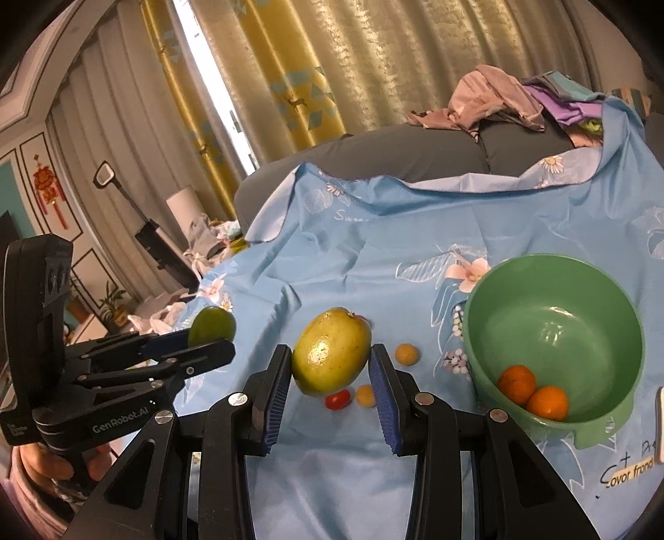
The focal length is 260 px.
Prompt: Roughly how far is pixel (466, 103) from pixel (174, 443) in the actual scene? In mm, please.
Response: 748 mm

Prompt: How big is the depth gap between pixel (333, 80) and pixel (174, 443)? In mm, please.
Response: 764 mm

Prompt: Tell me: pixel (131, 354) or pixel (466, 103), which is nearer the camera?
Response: pixel (131, 354)

